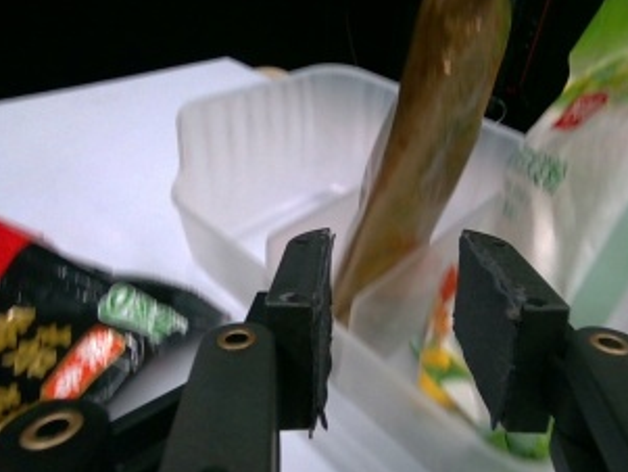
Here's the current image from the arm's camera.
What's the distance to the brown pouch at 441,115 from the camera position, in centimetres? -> Around 13.1 cm.
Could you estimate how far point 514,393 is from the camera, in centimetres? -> The camera is 7.2 cm from point 514,393.
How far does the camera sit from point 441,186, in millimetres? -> Roughly 163 mm.
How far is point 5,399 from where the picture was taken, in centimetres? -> About 18.2 cm.
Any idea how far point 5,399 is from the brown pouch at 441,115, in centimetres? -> About 19.0 cm apart.
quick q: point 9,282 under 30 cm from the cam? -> Yes
